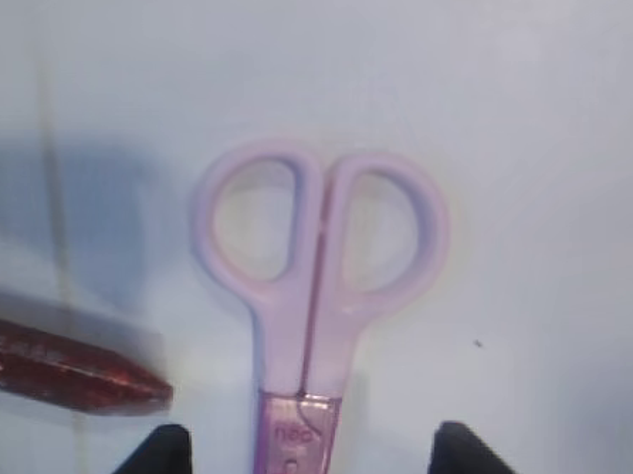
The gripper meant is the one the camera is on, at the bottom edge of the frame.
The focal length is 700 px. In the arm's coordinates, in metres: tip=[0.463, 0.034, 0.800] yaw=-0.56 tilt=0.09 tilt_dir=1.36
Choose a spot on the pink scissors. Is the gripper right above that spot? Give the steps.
Pink scissors: pixel (311, 317)
Spot straight below the gripper: (312, 391)
Gap right in the picture ≈ -0.001 m
Gap up in the picture ≈ 0.016 m
Picture right, in the arm's axes = (cos(yaw), sin(yaw)) = (cos(-0.56), sin(-0.56)) = (0.847, -0.531)
Picture up, in the arm's axes = (-sin(yaw), cos(yaw)) = (0.531, 0.847)
Move = gap right * picture right + gap up * picture up = -0.001 * (0.847, -0.531) + 0.016 * (0.531, 0.847) = (0.008, 0.014) m
Goal = tip + move = (0.463, 0.034) + (0.008, 0.014) = (0.471, 0.048) m
Distance to move = sqrt(0.008^2 + 0.014^2) = 0.016 m
Lined up (within 0.02 m)? 0.016 < 0.02, so yes
